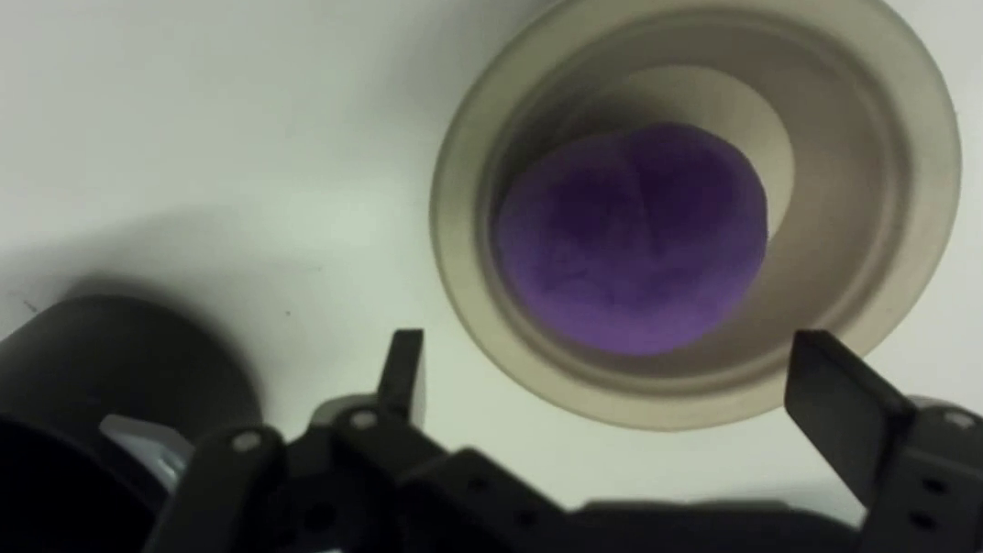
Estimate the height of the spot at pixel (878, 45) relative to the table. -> 1.5 inches
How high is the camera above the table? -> 9.2 inches
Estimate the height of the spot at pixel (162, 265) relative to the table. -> 0.0 inches
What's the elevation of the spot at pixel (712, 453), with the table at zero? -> 0.0 inches
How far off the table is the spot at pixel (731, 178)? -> 2.6 inches
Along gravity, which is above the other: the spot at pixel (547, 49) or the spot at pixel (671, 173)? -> the spot at pixel (671, 173)
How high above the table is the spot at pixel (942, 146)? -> 1.5 inches
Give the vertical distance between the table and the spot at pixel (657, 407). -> 2.0 inches
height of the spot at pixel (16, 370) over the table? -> 2.4 inches
